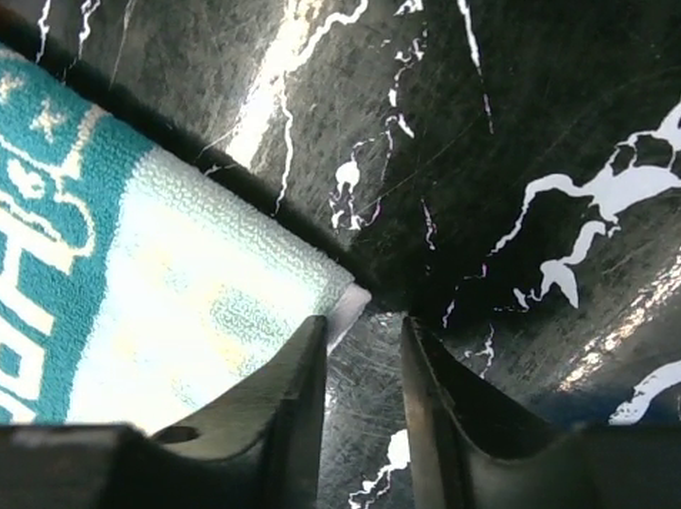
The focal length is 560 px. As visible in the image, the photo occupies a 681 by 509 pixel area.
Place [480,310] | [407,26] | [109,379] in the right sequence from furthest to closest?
[109,379] → [480,310] → [407,26]

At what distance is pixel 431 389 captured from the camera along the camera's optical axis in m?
0.093

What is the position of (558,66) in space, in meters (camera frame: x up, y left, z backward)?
(0.039, -0.045, -0.112)

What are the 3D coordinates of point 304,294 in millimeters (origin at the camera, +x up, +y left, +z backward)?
(-10, 9, -146)

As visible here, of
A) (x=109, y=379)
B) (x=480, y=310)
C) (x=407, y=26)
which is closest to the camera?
(x=407, y=26)

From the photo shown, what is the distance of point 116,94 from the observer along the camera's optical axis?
0.153m

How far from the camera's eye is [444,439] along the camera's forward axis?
0.239 feet

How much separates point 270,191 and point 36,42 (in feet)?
0.252

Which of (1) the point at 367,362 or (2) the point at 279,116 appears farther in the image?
(1) the point at 367,362

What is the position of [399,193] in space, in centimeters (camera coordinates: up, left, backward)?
(1.5, -1.4, -13.6)

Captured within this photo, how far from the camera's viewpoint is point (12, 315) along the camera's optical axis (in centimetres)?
19.3

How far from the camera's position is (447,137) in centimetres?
12.6

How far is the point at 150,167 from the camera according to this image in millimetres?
147

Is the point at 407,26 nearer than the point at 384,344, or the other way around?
the point at 407,26

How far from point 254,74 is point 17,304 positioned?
11.7 centimetres

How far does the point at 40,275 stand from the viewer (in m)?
0.179

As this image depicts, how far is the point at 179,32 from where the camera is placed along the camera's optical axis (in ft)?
0.456

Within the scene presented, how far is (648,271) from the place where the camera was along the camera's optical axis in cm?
12.2

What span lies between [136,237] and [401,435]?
0.096m

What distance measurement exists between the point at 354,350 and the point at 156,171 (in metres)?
0.073

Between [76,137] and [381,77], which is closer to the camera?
[381,77]

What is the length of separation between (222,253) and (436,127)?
64 mm

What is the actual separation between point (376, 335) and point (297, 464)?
0.232 feet
